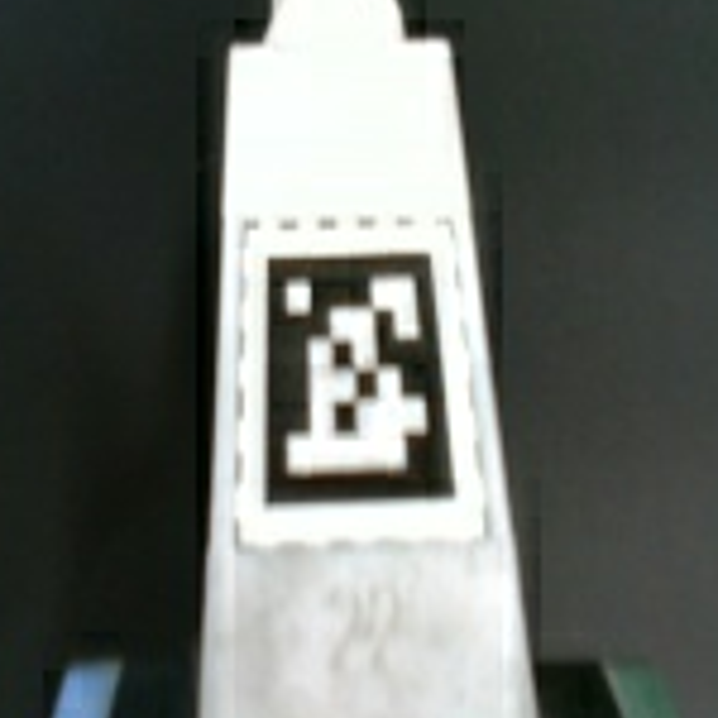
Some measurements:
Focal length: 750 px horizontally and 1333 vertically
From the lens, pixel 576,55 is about 18.2 centimeters away.
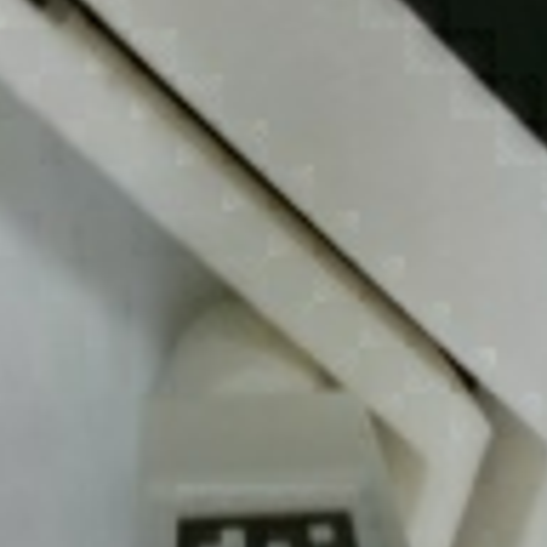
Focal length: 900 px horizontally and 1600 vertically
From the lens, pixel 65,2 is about 12.1 centimeters away.
